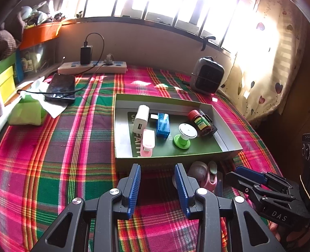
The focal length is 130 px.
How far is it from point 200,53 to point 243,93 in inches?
12.32

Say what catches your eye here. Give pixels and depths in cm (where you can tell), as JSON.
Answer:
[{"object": "power strip", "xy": [93, 66], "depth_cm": 36.1}, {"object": "blue case", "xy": [163, 124], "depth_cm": 23.1}, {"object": "green tissue pack", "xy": [26, 113]}, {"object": "pink clip", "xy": [148, 143], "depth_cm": 17.7}, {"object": "white charger", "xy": [140, 119], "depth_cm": 20.0}, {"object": "green-and-white spool", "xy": [185, 135], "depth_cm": 19.9}]

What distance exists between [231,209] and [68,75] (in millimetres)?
454

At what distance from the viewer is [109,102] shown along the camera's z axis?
0.267 metres

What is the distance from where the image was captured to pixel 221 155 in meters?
0.198

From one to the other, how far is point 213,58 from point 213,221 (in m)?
0.730

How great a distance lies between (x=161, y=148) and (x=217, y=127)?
169 millimetres

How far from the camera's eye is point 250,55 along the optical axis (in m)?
0.473

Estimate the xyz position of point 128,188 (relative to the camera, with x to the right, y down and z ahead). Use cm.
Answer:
(-1.8, 4.3, 8.0)

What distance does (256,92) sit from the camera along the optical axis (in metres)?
0.520

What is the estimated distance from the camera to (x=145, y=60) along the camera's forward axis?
54.1 cm

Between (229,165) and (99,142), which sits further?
(229,165)

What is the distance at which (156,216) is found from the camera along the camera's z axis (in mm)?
128

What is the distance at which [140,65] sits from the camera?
0.553 m

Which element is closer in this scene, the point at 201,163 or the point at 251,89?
the point at 201,163

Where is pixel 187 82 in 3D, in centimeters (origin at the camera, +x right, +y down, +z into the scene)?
(13.5, -18.3, 49.5)

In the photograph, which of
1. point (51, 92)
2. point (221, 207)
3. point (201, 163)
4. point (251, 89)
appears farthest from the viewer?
point (251, 89)

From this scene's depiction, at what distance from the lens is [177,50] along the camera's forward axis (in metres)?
0.528
